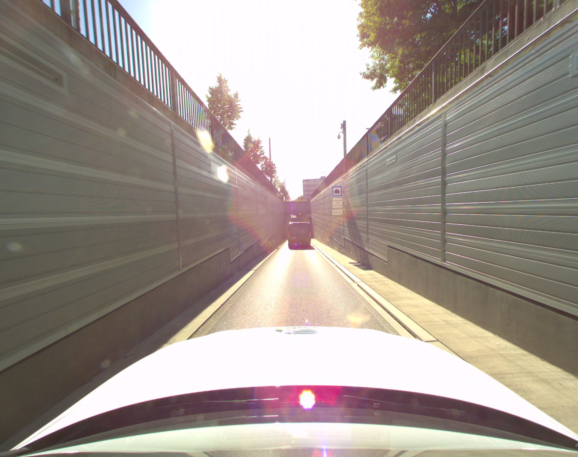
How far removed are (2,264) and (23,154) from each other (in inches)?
33.9

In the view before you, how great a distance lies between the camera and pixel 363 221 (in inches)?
405

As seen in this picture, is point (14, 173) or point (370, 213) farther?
point (370, 213)

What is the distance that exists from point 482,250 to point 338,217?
41.4 ft

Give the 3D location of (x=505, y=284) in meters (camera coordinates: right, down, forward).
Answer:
(2.80, 0.72, 3.29)

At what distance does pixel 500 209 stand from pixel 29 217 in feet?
16.4

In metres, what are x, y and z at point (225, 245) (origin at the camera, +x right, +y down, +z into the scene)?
(-1.94, 0.53, 8.00)

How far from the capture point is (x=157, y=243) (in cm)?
407

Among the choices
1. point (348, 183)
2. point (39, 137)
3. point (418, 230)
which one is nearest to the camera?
point (39, 137)

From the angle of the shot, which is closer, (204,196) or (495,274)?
(495,274)

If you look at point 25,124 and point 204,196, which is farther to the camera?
point 204,196

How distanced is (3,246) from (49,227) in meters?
0.39

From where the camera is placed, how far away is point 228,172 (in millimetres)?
8562

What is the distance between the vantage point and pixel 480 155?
145 inches

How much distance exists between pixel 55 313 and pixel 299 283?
5.74 m

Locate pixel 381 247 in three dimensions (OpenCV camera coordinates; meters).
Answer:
(2.96, 0.61, 8.19)

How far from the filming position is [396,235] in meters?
6.83

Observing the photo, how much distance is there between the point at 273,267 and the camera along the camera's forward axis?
10792mm

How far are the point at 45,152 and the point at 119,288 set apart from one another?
5.36ft

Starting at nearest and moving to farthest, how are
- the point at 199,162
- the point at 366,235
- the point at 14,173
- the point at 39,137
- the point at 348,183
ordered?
the point at 14,173, the point at 39,137, the point at 199,162, the point at 366,235, the point at 348,183

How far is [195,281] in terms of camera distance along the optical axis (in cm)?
554

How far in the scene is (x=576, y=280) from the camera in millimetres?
2441

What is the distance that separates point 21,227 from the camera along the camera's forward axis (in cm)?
208
